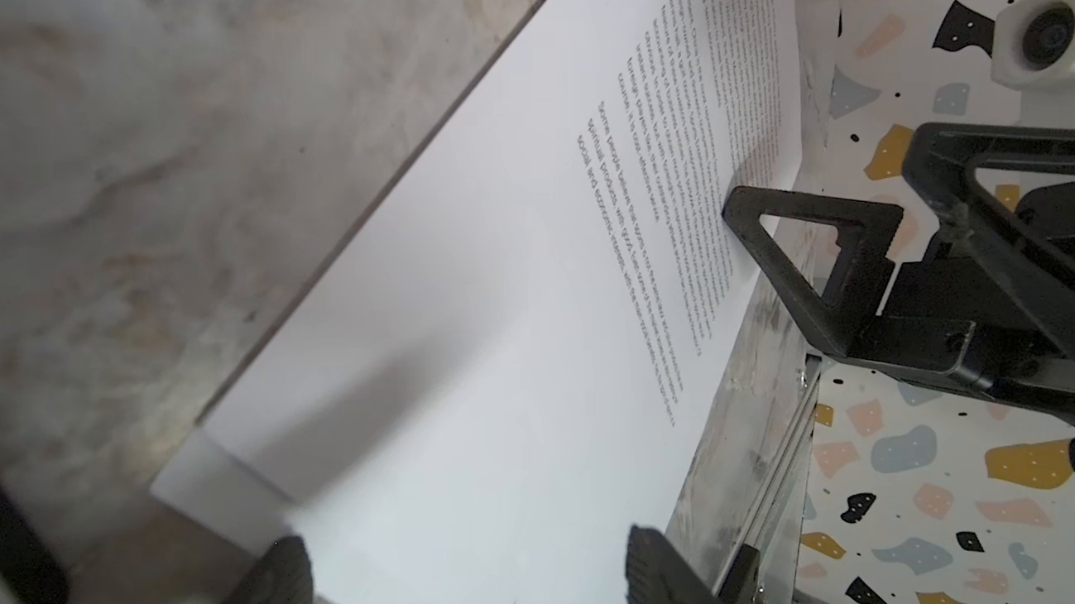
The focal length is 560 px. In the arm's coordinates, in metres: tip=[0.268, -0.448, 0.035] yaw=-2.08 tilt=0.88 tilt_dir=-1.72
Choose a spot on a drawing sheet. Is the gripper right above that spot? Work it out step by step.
Drawing sheet: at (463, 419)
Spot straight below the gripper: (373, 514)
Gap right in the image: about 0.026 m
Gap up in the image: about 0.009 m
Image right, in the arm's axes = (cos(yaw), sin(yaw)) = (cos(-2.08), sin(-2.08)) = (-0.487, -0.873)
Image up, in the arm's axes = (-sin(yaw), cos(yaw)) = (0.873, -0.487)
Move = gap right * image right + gap up * image up = 0.026 * (-0.487, -0.873) + 0.009 * (0.873, -0.487) = (-0.005, -0.027) m
Target = tip + move = (0.268, -0.448) + (-0.005, -0.027) = (0.263, -0.475) m
Length of the move = sqrt((-0.005)^2 + (-0.027)^2) = 0.027 m
Lined up (within 0.02 m)? 0.027 >= 0.02, so no
